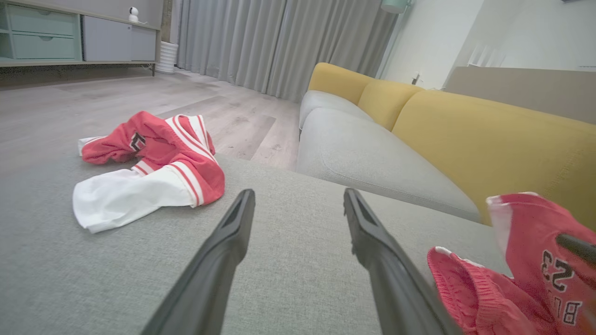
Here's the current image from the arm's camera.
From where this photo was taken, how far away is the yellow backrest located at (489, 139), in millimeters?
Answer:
about 800 mm
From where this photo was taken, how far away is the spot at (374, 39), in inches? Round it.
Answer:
about 128 in
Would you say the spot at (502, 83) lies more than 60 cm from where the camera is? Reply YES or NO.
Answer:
YES
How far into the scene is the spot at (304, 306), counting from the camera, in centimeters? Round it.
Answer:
about 20 cm
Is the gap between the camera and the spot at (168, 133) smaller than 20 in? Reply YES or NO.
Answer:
YES
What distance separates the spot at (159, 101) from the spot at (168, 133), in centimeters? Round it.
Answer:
about 185 cm
